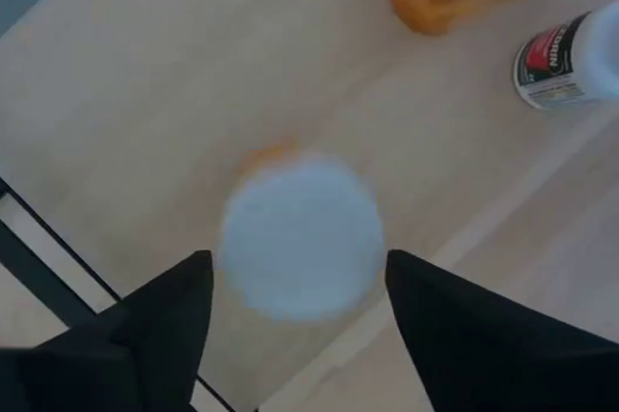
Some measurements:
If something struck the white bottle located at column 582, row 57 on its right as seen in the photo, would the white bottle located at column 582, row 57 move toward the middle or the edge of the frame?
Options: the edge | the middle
the middle
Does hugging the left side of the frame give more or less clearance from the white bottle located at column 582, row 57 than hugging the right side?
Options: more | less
more
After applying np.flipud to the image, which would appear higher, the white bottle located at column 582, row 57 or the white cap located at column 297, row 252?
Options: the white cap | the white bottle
the white cap
